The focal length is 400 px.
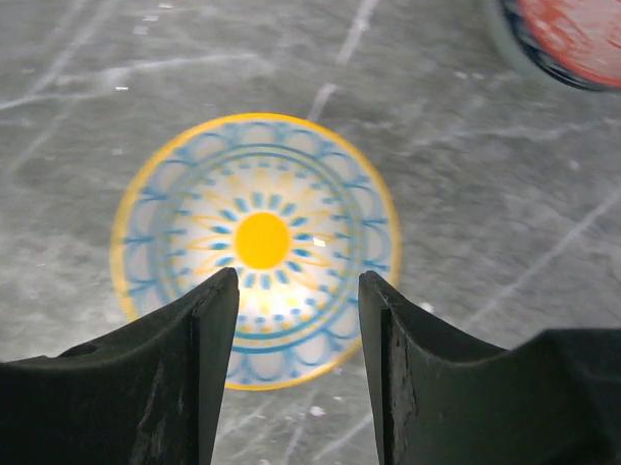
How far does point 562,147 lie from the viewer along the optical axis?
250mm

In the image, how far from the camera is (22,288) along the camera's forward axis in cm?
23.5

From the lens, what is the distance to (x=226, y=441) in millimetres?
251

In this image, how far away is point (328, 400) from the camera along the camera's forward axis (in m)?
0.253

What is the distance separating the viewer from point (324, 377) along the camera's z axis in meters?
0.252

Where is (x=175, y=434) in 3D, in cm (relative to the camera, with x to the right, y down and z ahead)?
(-2.8, 4.2, 8.3)

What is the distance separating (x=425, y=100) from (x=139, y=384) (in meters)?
0.227

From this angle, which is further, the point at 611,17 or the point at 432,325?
the point at 611,17

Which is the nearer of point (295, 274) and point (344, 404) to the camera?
point (295, 274)

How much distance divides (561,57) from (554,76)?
0.014m

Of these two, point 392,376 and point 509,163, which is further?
point 509,163

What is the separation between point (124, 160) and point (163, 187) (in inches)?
3.07

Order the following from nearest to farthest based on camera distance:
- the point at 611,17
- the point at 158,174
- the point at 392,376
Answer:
the point at 392,376 → the point at 158,174 → the point at 611,17

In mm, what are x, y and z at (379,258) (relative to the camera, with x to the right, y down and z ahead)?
(33, 12, 189)

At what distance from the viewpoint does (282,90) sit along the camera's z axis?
236 millimetres

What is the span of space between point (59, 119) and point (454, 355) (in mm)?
247

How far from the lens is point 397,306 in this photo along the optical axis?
0.103m

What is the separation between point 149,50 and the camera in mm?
229

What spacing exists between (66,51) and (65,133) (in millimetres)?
46

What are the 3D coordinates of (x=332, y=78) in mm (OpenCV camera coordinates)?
(13, -92, 237)

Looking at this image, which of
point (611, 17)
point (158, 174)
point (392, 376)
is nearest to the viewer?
point (392, 376)

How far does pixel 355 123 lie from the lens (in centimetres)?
24.0

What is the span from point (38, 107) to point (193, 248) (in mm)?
125
